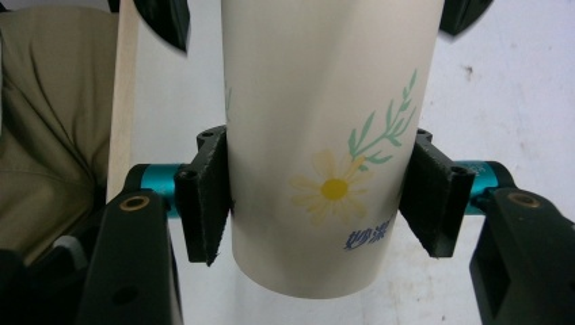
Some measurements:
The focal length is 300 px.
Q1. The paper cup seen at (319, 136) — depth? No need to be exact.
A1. 60 millimeters

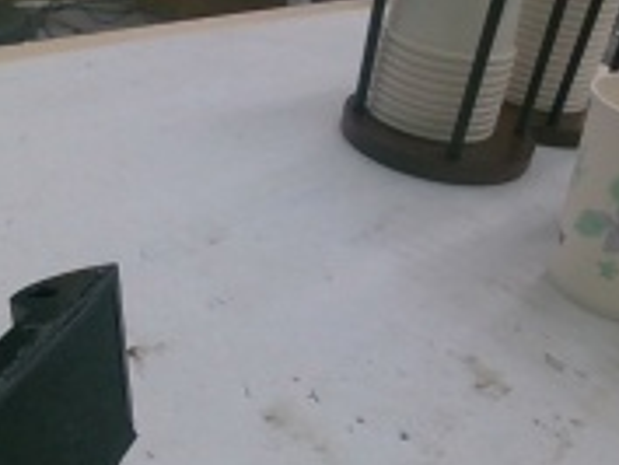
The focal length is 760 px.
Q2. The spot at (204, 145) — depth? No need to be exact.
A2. 382 millimeters

